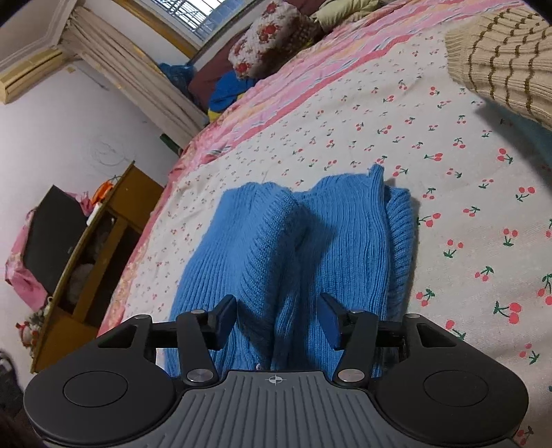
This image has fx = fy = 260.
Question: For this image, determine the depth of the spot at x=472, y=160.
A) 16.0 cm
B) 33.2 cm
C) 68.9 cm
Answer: A) 16.0 cm

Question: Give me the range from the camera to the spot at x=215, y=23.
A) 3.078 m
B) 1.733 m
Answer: B) 1.733 m

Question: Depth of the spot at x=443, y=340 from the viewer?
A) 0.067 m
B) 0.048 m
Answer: A) 0.067 m

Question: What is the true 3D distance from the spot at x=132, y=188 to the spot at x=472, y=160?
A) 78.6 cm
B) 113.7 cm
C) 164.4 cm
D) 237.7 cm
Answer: C) 164.4 cm

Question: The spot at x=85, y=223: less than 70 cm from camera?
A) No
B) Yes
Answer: A) No

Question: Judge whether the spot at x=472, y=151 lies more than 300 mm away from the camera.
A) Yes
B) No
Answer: B) No

